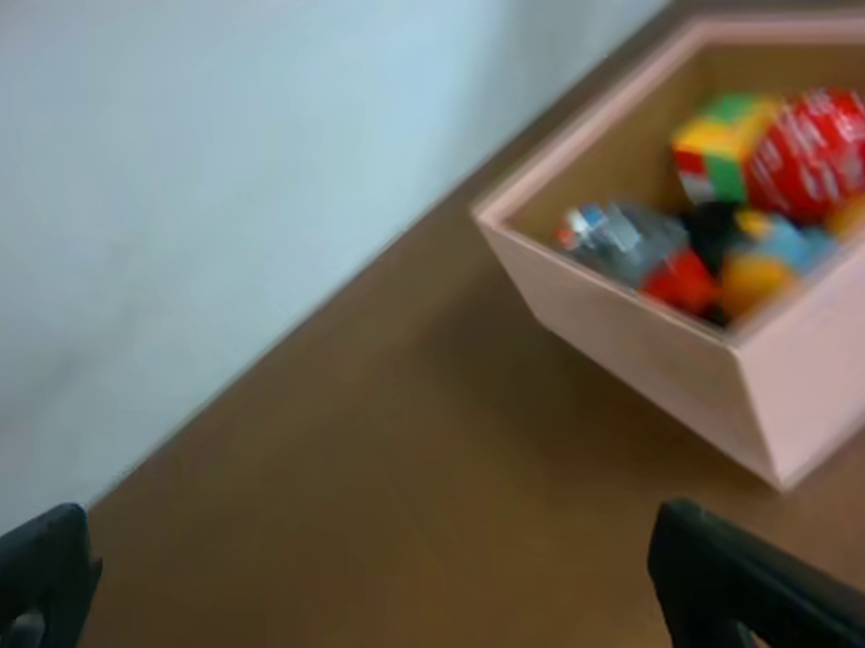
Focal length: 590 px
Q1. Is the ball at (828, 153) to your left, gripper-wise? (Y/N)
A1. N.

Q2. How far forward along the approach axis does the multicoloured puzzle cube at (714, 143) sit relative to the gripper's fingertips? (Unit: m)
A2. 0.301 metres.

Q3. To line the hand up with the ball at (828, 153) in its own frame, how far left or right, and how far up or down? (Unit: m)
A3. 0.227 metres right; 0.022 metres up.

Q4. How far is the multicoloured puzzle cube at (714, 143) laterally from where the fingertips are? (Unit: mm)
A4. 207 millimetres right.

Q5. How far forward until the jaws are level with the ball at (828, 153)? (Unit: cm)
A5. 23.1 centimetres.

